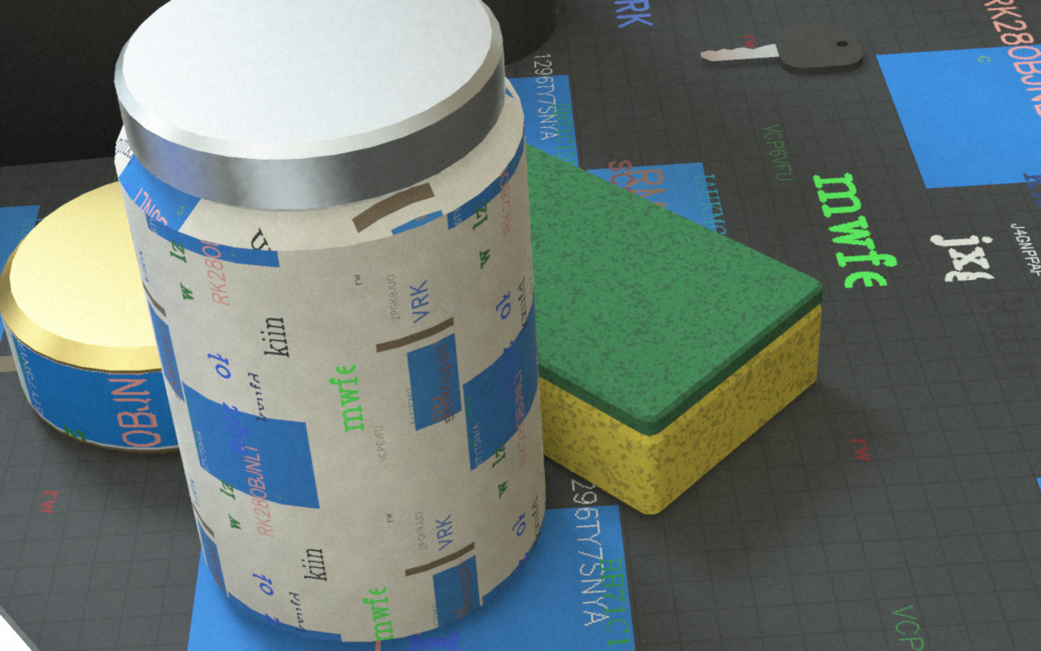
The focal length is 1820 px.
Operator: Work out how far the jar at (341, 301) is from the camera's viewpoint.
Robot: About 0.344 m
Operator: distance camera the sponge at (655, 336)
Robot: About 0.440 m
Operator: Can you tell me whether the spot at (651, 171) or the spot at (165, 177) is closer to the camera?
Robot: The spot at (165, 177)
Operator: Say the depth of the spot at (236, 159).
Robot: About 0.329 m
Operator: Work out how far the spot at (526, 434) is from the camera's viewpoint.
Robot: About 0.400 m
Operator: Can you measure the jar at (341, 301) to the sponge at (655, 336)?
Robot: About 0.117 m
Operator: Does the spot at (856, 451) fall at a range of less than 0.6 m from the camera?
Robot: Yep
